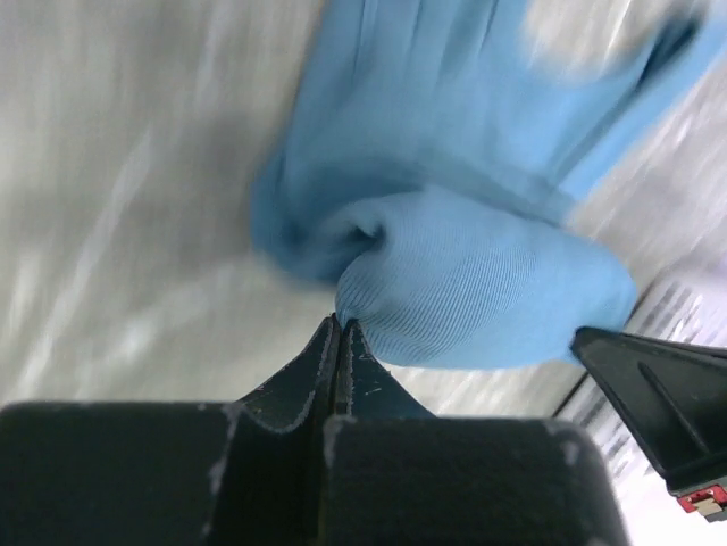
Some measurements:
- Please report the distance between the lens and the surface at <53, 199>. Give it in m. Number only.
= 0.129
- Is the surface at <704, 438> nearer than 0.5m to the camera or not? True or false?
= true
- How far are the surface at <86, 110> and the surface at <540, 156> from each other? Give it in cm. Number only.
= 21.3
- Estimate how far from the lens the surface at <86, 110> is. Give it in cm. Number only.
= 12.2
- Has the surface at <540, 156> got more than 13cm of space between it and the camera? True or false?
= true
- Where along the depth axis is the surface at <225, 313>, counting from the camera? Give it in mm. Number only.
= 187
